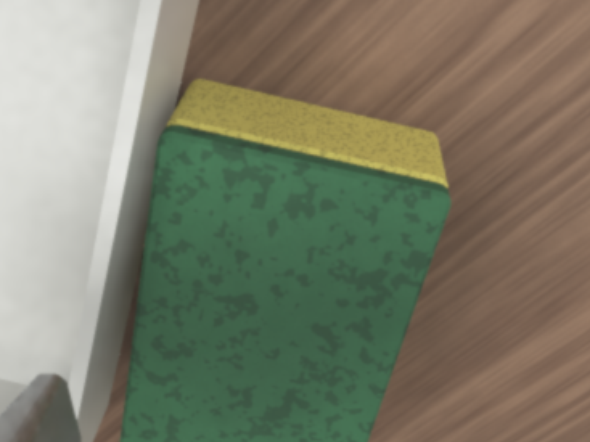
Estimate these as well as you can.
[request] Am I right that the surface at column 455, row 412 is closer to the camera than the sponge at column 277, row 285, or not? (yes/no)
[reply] No.
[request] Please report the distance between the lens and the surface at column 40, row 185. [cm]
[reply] 20cm.
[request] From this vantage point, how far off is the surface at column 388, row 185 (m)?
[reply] 0.16m.
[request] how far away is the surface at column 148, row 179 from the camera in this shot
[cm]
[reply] 18cm.
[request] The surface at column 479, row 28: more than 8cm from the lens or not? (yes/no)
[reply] Yes.
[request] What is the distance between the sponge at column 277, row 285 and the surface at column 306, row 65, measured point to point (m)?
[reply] 0.05m.
